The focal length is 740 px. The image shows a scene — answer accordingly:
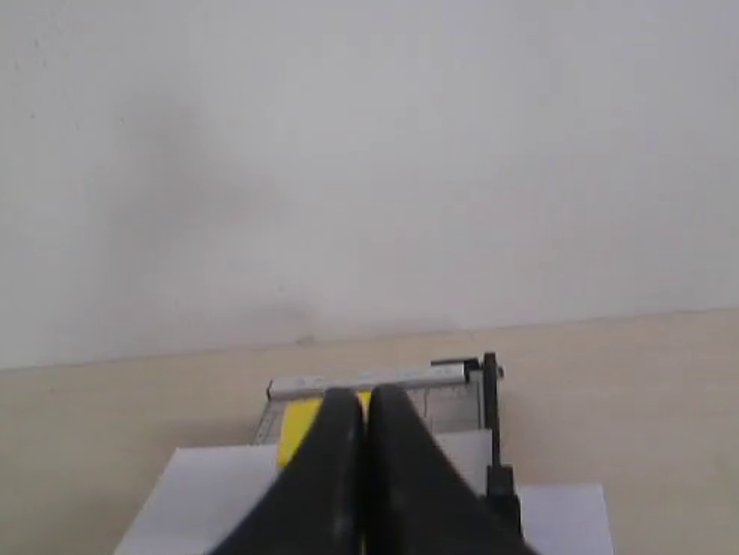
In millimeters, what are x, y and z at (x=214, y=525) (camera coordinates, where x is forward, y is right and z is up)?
(479, -98, -157)

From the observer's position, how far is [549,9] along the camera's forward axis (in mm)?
590

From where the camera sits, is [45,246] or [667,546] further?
[45,246]

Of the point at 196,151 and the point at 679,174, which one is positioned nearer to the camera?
the point at 679,174

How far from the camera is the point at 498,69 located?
617 millimetres

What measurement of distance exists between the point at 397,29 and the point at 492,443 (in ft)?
1.14

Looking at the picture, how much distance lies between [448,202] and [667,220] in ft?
0.64

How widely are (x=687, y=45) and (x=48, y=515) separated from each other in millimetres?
623

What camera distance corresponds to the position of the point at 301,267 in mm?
730

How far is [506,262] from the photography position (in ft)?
2.28

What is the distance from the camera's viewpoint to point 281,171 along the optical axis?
68.8 centimetres

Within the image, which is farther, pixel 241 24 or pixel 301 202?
pixel 301 202

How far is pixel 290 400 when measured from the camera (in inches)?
23.74

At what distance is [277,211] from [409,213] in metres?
0.13

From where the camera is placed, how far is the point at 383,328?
748 millimetres

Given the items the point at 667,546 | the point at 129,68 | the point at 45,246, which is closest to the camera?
the point at 667,546

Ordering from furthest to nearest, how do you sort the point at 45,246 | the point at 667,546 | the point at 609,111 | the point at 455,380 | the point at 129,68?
the point at 45,246, the point at 129,68, the point at 609,111, the point at 455,380, the point at 667,546

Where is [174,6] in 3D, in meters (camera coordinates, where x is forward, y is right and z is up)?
(0.635, -0.170, 0.236)

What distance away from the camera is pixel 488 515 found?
8.2 centimetres

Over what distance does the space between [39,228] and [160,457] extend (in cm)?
28.7

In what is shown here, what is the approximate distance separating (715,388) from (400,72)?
359mm

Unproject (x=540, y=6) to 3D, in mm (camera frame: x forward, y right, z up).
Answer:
(590, 139, 219)

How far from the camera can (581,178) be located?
2.126 feet
